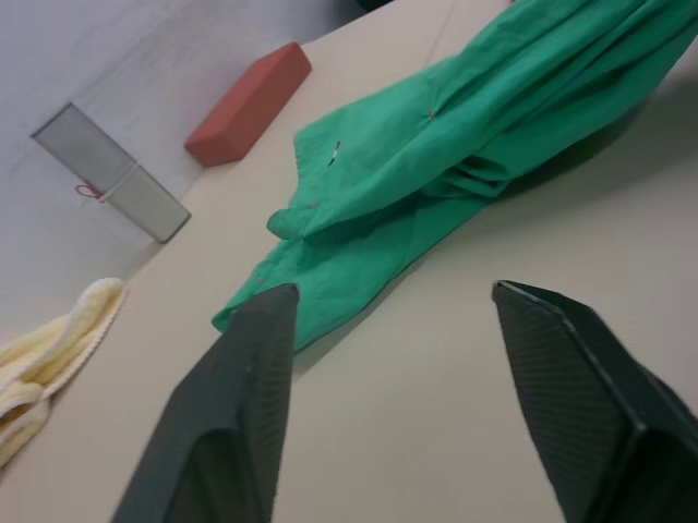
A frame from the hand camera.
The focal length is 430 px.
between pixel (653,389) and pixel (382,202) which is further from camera pixel (382,202)
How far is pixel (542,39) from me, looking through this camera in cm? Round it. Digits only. 23
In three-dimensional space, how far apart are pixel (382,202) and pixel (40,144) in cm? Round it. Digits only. 47
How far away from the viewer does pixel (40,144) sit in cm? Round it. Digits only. 51
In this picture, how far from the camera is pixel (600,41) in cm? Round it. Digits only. 21
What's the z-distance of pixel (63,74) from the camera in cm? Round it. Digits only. 58
